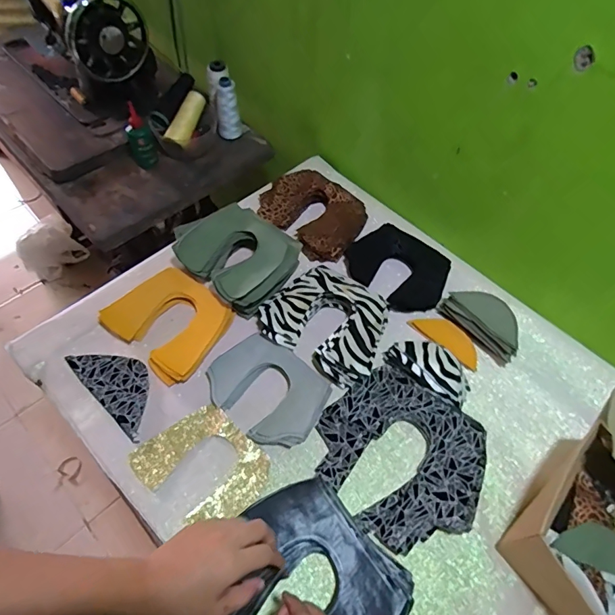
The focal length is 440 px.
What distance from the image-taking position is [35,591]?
1.076 ft

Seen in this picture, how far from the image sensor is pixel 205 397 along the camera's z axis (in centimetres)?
58.6

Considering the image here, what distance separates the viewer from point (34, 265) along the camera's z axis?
4.768 ft

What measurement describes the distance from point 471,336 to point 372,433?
0.709ft

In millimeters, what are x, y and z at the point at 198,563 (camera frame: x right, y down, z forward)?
(-93, 218, 374)

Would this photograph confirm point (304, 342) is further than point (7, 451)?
No

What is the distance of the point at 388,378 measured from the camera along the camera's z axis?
58.7 centimetres

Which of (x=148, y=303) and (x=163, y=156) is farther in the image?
(x=163, y=156)

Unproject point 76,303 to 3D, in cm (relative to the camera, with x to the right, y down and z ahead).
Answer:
(-34.0, -0.5, 64.7)

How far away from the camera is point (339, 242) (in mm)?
720

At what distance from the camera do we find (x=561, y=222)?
55.7cm

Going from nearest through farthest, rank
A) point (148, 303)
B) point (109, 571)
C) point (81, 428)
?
point (109, 571) < point (81, 428) < point (148, 303)

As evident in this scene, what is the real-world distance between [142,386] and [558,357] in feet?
1.930

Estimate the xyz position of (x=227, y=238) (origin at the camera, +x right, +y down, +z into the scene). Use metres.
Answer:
(-0.123, -0.105, 0.673)

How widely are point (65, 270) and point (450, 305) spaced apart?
1.322 metres

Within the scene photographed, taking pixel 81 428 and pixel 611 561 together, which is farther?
pixel 81 428

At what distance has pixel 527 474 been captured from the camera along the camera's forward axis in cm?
55.4

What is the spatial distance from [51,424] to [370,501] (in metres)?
1.098

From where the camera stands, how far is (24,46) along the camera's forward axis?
0.976 meters

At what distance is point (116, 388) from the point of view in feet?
1.913

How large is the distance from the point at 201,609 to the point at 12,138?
87.7 cm

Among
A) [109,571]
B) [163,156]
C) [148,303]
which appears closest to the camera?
[109,571]

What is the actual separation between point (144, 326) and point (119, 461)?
0.191 m
